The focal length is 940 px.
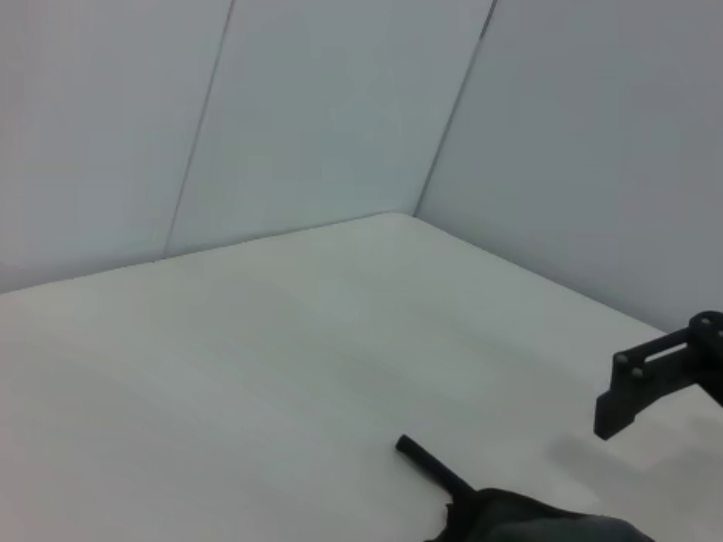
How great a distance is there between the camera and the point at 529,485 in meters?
0.50

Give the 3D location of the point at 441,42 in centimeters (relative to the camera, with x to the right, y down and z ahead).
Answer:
(6.7, -19.4, 81.4)

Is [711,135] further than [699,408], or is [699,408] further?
[711,135]

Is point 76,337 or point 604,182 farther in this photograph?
point 604,182

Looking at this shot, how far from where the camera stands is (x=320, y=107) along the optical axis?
27.79 inches

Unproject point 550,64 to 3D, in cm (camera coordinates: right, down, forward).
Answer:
(16.6, -18.3, 85.6)

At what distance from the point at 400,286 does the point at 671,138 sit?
0.28 meters

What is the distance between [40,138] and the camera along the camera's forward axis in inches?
19.32

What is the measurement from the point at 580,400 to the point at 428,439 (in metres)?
0.17

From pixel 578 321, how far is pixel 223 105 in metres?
0.36

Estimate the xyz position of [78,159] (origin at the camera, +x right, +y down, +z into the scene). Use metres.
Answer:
(-0.157, -0.062, 0.520)

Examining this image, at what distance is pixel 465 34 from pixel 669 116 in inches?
7.35

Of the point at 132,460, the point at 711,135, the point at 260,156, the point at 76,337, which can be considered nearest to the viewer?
the point at 132,460

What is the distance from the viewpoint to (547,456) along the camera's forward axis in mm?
542

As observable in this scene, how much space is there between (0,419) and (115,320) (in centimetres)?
12.6

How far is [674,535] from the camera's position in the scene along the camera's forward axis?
0.51 meters

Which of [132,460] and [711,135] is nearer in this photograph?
[132,460]

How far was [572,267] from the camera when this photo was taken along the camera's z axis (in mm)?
882

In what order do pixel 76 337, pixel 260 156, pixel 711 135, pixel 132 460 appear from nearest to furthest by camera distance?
pixel 132 460
pixel 76 337
pixel 260 156
pixel 711 135

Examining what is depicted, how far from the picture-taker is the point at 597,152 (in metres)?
0.85

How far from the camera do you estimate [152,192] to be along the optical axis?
0.59 m

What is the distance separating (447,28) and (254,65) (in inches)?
9.94

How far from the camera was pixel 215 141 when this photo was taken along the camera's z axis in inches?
24.32
